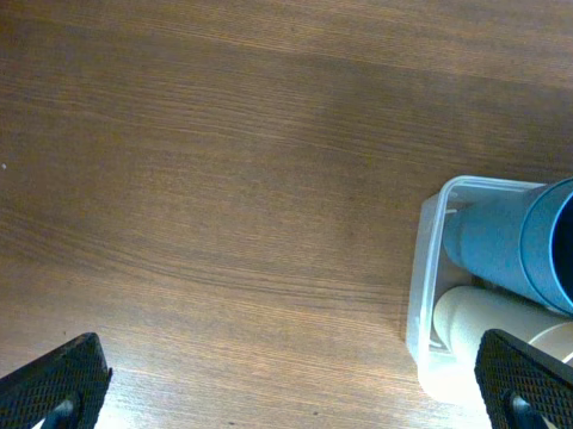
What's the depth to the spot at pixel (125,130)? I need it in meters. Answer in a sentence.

The spot at pixel (125,130) lies at roughly 0.435 meters from the camera.

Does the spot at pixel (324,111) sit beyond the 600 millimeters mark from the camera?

No

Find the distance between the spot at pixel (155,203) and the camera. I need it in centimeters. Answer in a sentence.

Seen from the camera, the spot at pixel (155,203) lies at a depth of 42.9 centimeters.

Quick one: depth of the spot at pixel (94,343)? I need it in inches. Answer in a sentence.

The camera is separated from the spot at pixel (94,343) by 3.6 inches.

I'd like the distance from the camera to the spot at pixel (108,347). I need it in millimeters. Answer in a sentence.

The estimated depth of the spot at pixel (108,347) from the camera is 424 millimeters.

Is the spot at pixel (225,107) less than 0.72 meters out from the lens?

Yes

